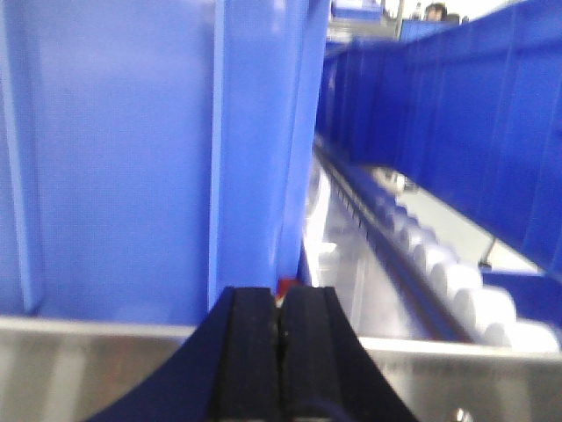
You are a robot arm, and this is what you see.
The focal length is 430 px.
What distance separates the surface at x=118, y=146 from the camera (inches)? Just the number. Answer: 6.9
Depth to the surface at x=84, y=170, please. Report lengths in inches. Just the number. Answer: 7.0
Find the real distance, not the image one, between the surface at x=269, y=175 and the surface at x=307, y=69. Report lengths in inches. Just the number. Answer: 1.9
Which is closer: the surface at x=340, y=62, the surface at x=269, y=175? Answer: surface at x=269, y=175
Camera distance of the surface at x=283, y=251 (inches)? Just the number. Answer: 8.3
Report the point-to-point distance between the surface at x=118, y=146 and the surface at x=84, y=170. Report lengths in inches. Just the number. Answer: 0.7
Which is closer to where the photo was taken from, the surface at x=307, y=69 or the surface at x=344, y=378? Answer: surface at x=344, y=378
